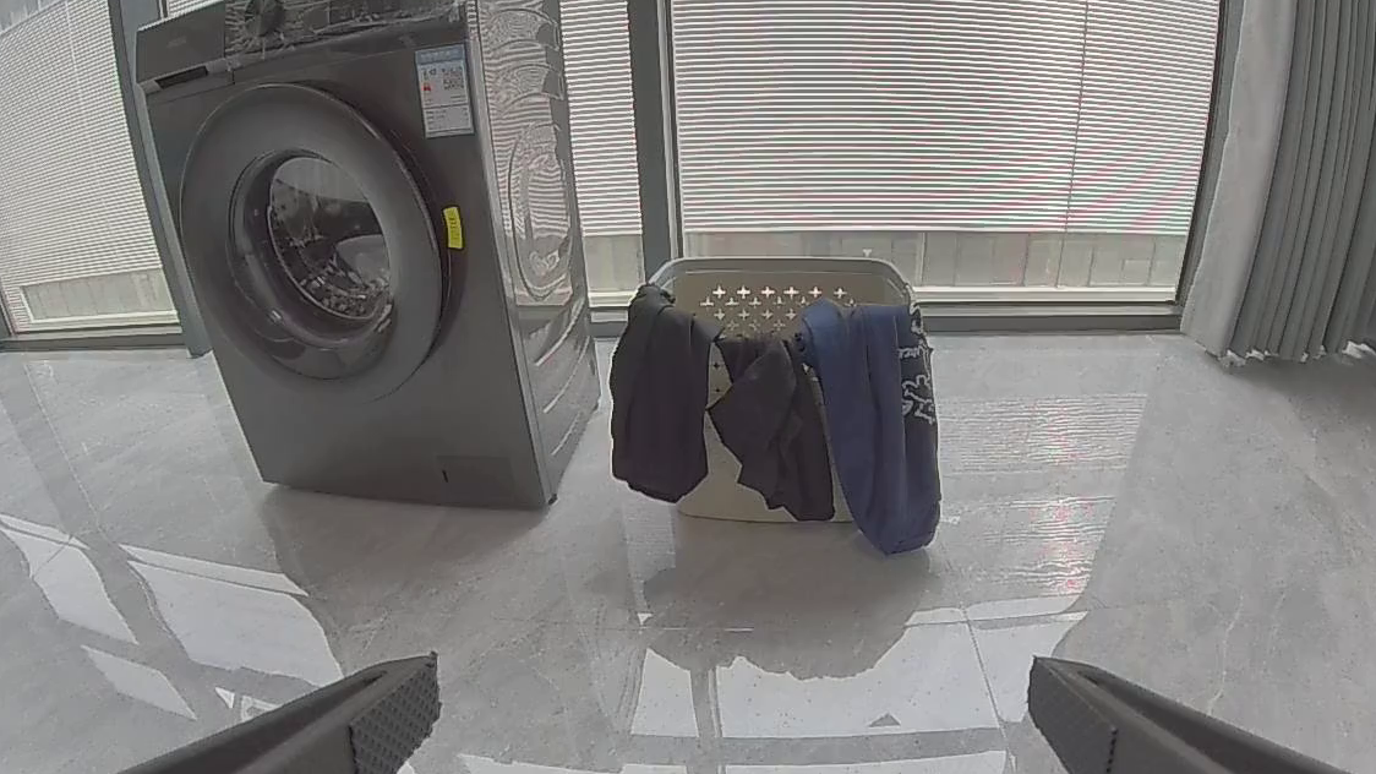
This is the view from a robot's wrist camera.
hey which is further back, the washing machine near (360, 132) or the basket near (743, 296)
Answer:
The basket
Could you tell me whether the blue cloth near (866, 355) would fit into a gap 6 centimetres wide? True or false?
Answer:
False
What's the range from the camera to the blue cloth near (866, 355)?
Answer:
78.6 centimetres
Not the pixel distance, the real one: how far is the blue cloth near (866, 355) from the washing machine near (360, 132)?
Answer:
69.5 centimetres
